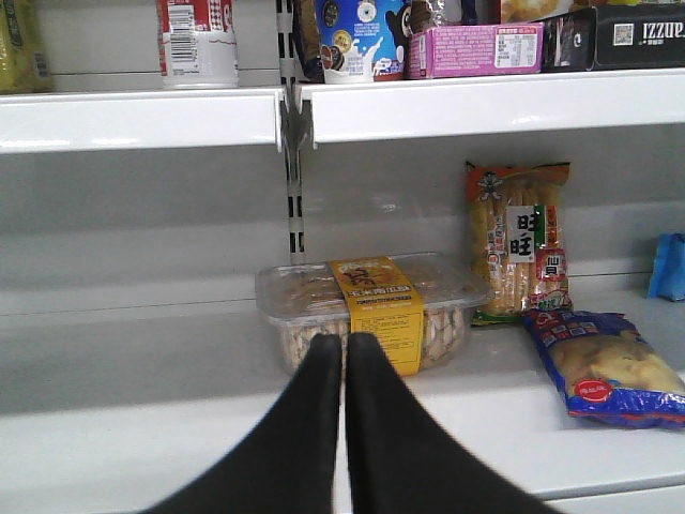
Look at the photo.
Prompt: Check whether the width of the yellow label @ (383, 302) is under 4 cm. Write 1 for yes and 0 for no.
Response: 0

